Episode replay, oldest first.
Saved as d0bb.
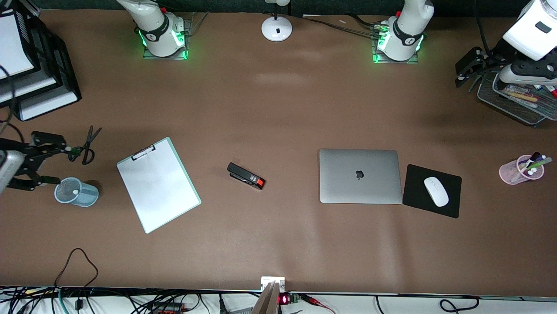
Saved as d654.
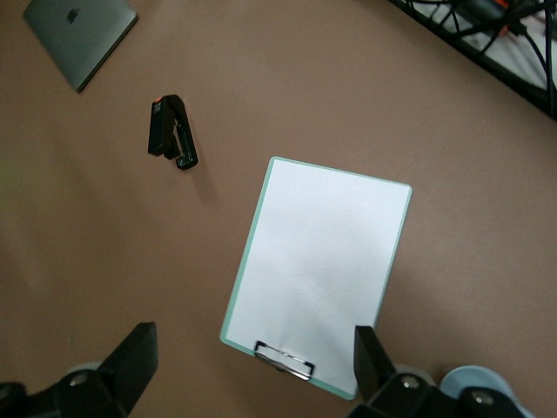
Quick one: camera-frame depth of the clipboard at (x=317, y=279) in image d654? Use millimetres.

496

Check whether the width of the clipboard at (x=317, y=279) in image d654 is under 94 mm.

No.

